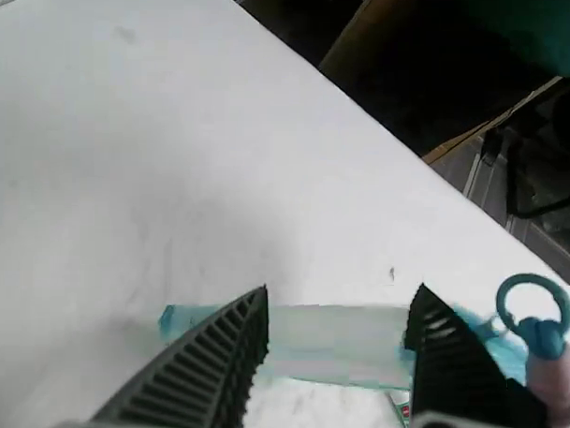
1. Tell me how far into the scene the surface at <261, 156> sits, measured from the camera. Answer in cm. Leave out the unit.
42.2
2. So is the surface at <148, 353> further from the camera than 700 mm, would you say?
No
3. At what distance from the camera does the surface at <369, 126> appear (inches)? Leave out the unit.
19.7
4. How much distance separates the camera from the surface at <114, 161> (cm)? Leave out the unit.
36.4
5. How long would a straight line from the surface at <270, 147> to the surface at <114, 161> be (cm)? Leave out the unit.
15.0
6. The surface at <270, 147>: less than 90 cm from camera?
Yes
